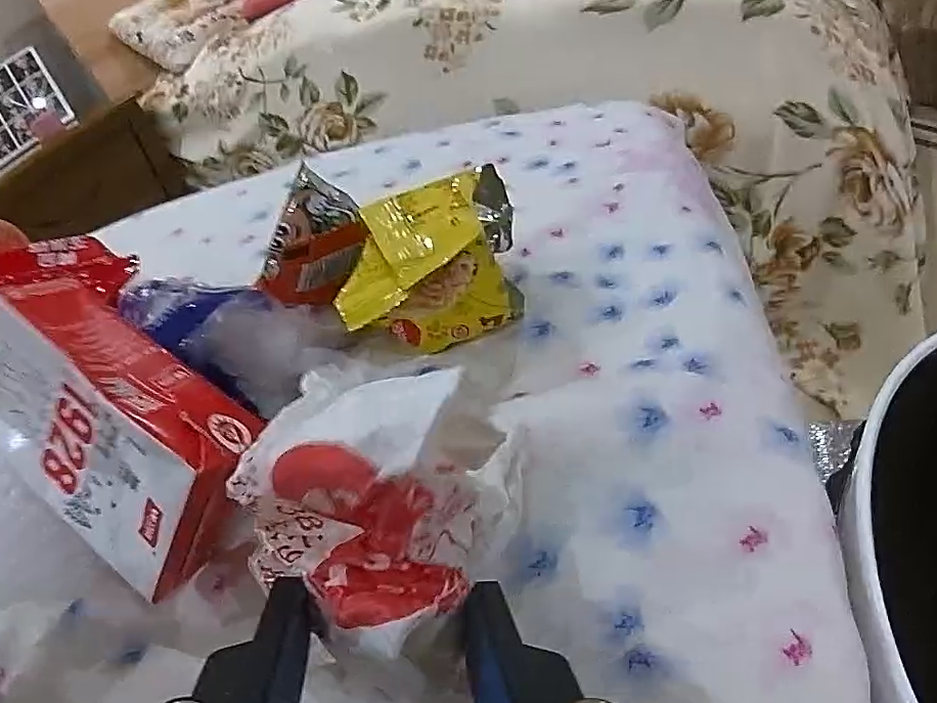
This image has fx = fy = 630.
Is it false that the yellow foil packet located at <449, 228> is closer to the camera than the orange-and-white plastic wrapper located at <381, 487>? yes
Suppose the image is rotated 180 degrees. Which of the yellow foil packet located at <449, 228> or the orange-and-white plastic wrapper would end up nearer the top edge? the orange-and-white plastic wrapper
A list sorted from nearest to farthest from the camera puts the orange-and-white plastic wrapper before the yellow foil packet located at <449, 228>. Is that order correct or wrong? correct
